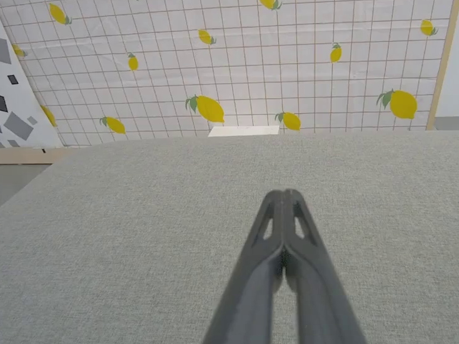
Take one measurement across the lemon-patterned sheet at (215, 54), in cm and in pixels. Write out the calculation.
Actual span: about 127.0 cm
Opposite edges: (17, 54), (442, 54)
Apparent span = 442 - 17 = 425 px
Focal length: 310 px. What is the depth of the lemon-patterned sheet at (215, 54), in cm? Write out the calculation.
Depth = focal length * actual span / apparent span = 310 * 127.0 / 425 = 92.6 cm
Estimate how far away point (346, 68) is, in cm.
86.8
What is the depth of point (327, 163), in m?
0.368
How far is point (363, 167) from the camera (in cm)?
35.4
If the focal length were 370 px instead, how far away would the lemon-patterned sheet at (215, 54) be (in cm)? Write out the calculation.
Depth = focal length * actual span / apparent span = 370 * 127.0 / 425 = 110.6 cm
